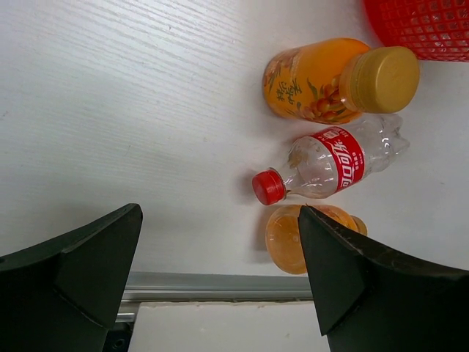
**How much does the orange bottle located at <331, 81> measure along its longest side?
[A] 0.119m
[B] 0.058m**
A

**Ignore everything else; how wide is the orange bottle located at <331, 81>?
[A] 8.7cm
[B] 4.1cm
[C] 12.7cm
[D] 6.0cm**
D

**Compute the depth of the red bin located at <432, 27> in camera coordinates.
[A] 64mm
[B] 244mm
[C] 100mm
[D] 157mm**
B

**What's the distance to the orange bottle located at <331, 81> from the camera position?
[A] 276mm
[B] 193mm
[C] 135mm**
B

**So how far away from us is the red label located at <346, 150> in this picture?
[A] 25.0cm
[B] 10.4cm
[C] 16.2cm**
A

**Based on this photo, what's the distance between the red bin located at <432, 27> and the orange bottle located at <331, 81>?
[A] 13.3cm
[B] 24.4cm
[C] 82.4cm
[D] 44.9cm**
A

